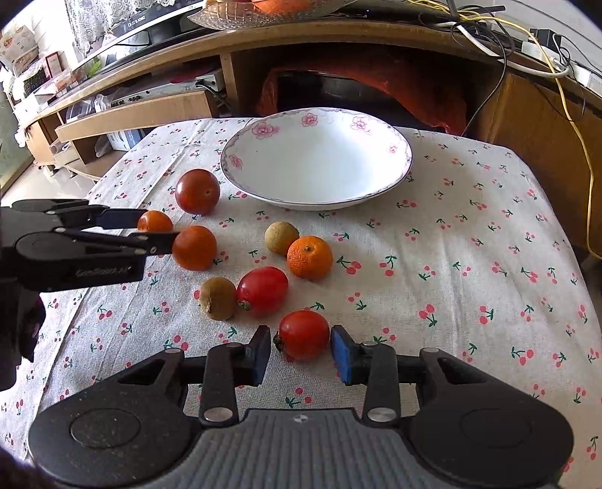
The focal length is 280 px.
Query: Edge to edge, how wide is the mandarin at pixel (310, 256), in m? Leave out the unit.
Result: 0.031
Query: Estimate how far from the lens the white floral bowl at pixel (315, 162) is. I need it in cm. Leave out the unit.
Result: 27.4
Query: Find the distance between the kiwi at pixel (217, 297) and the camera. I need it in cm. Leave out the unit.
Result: 17.0
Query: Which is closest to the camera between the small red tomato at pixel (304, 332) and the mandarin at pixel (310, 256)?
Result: small red tomato
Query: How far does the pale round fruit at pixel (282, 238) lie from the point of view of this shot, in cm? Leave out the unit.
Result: 20.1
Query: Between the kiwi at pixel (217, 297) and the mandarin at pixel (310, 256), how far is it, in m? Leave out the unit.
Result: 0.065
